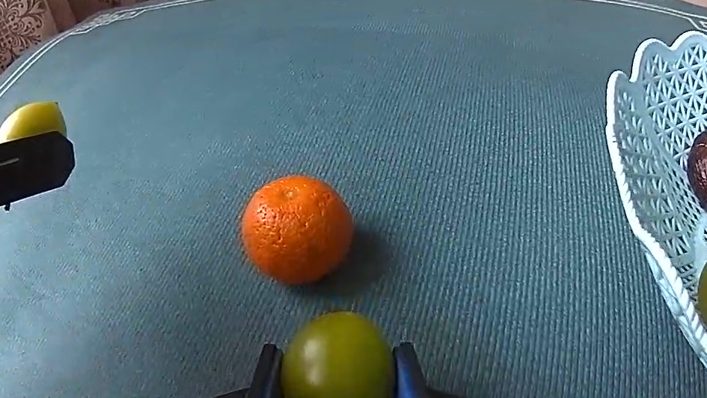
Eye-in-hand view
need width of the orange at pixel (x=298, y=227)
3.8 cm.

Checking: how far is the smaller green fruit at pixel (x=32, y=118) from the orange at pixel (x=298, y=227)?
10.2 cm.

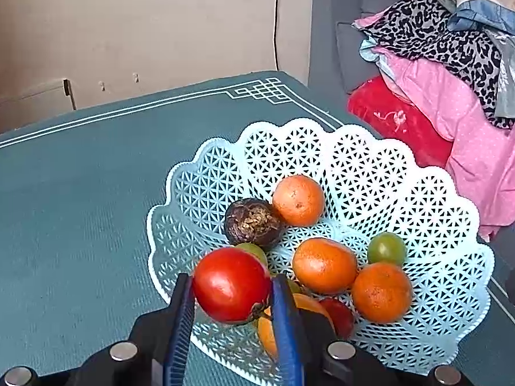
need width of the red tomato at pixel (x=231, y=280)
2.4 cm.

Checking: how far is the light blue lattice basket at pixel (x=375, y=187) from the red tomato at pixel (x=231, y=280)?
20.1 cm.

